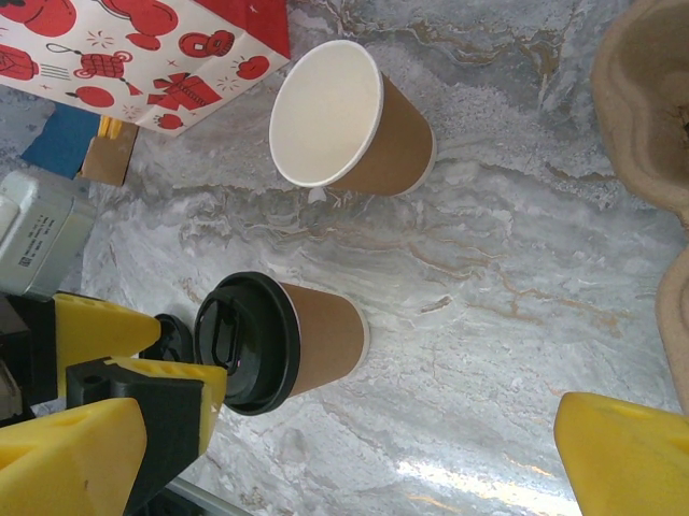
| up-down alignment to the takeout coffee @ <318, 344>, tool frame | 0.086 meters down |
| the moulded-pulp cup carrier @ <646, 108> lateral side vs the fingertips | right |
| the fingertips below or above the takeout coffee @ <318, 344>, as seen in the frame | below |
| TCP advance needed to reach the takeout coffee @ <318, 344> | 0.142 meters |
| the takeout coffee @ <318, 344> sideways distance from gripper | 0.018 meters to the left |
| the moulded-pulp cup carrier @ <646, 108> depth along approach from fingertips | 0.124 meters |
